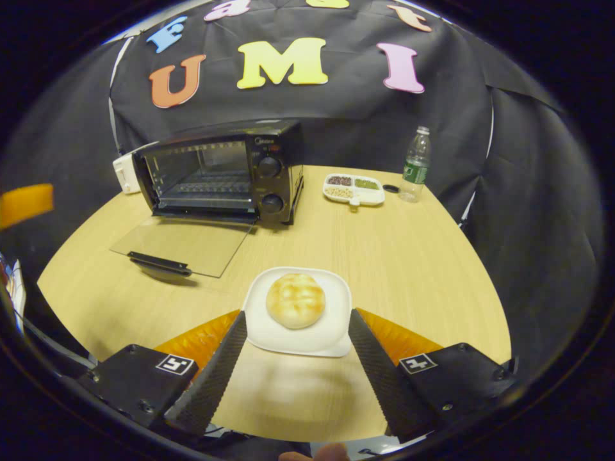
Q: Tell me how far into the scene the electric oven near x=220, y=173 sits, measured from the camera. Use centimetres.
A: Its depth is about 52.2 centimetres.
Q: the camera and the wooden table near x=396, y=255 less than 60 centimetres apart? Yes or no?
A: Yes
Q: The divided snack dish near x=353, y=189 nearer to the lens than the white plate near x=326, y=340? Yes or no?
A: No
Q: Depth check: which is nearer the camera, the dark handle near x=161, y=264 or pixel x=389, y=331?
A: It's pixel x=389, y=331.
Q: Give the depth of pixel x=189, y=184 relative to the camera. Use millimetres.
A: About 452 millimetres from the camera.
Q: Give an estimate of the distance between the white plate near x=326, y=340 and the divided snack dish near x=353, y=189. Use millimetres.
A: Roughly 403 millimetres.
